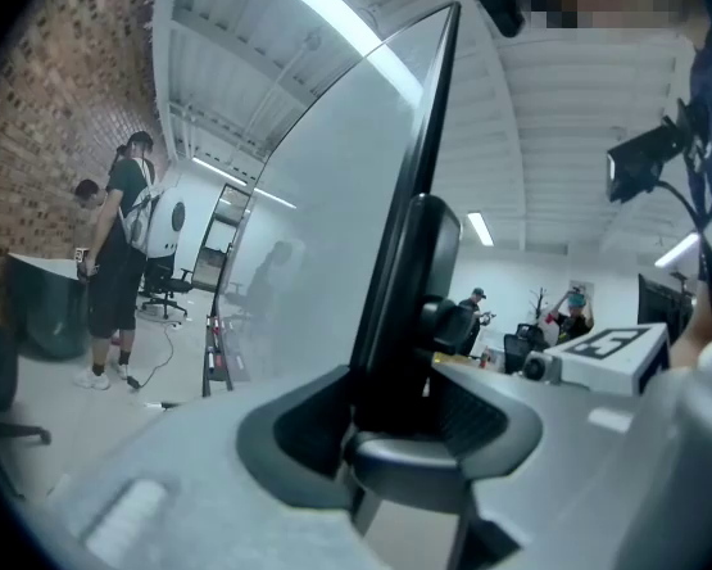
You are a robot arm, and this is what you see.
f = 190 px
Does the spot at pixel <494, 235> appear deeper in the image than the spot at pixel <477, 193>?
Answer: Yes.
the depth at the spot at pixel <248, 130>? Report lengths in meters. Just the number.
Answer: 2.0
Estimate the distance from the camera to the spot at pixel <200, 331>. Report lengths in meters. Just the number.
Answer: 2.1
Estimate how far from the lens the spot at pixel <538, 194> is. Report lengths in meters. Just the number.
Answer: 1.6
